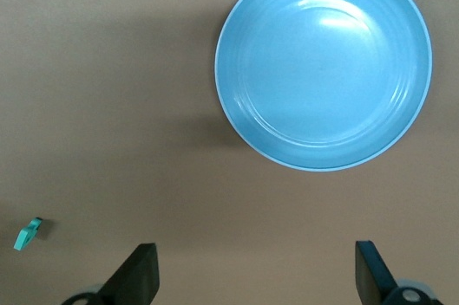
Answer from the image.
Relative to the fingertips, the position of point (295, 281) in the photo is lower.
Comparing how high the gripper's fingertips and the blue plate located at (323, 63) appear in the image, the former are lower.
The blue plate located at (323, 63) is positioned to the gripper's right.
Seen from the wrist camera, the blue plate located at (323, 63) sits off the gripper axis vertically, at 99 mm up.
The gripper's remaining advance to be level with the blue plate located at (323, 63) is 172 mm.
